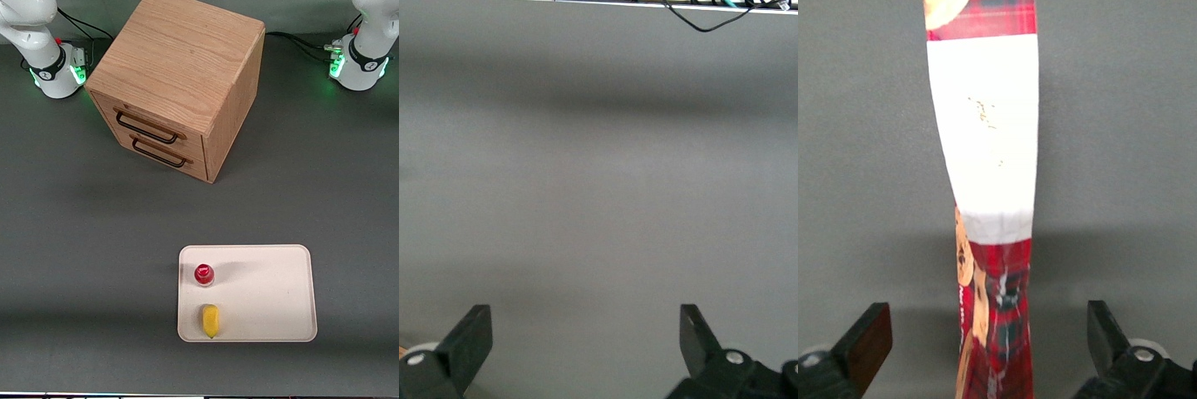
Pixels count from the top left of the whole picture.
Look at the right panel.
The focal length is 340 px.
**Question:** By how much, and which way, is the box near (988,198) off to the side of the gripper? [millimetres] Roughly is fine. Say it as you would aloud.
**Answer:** Four millimetres to the right

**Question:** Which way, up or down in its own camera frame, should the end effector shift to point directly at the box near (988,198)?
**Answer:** Up

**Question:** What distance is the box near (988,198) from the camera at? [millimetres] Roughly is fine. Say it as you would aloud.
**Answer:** One hundred twenty-one millimetres

